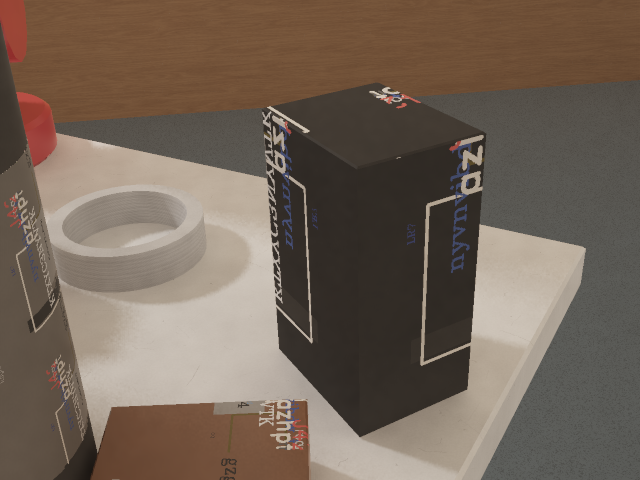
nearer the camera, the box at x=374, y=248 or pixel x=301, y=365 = the box at x=374, y=248
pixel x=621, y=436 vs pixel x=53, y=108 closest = pixel x=621, y=436
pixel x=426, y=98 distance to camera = 131.9 inches
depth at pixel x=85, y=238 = 20.7 inches
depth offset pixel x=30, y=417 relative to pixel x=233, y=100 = -118.7 inches
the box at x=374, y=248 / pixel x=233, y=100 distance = 120.1 inches
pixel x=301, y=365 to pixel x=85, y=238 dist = 8.1 inches
